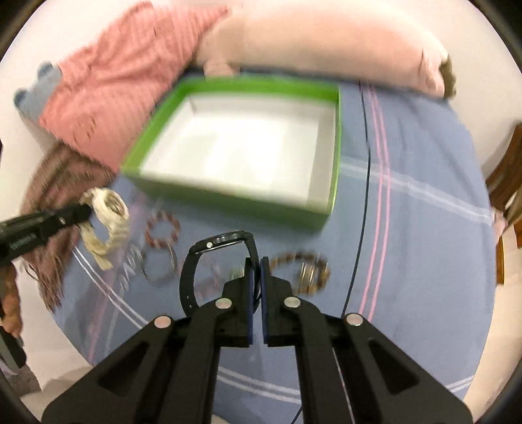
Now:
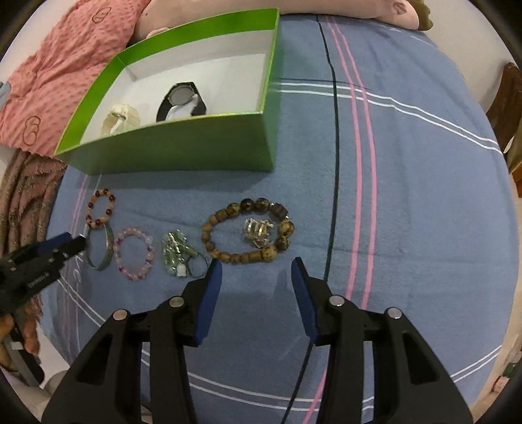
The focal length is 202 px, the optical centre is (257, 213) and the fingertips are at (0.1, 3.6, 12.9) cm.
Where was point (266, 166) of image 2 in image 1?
[316, 228]
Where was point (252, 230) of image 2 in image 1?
[304, 273]
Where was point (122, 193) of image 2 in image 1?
[185, 221]
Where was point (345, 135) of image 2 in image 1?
[371, 209]
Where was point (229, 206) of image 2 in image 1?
[288, 255]
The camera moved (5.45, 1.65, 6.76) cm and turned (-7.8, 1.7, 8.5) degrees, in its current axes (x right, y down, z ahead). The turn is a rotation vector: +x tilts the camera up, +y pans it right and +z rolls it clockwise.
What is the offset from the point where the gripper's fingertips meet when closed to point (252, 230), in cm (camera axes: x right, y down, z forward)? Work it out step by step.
Same point in image 1: (304, 273)
Lens distortion: small
Corrected for the turn = (304, 273) rotated by (7.8, -1.7, -8.5) degrees = (303, 237)
Parallax in x = 303 - 252 = 51 px
Pixels from centre = 303 - 257 = 46 px
Depth = (focal length · move right - pixels from centre · move ahead) / parallax = (202 · 5.45 - 46 · 6.76) / 51 = (1100.9 - 310.96) / 51 = 789.94 / 51 = 15.5 cm
Right of the camera = (x - centre x) · depth / focal length = (252 - 257) · 15.5 / 202 = -0.4 cm
Down from the camera = (y - centre y) · depth / focal length = (230 - 213) · 15.5 / 202 = 1.3 cm
Offset = (right, down, depth) - fingertips = (-0.4, 1.3, 15.5) - (0.1, 3.6, 12.9) = (-0.5, -2.3, 2.6) cm
If I closed now, would that point be between the fingertips? no
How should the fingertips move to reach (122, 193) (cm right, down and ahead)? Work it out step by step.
Same point in image 1: (185, 221)
Lens distortion: too large to triangulate
Depth by eye ≈ 19.4 cm
Right of the camera ≈ -15.7 cm
Down from the camera ≈ -2.2 cm
Offset = (right, down, depth) - fingertips = (-15.7, -2.2, 19.4) - (0.1, 3.6, 12.9) = (-15.8, -5.8, 6.5) cm
If I closed now, would that point be between the fingertips? no
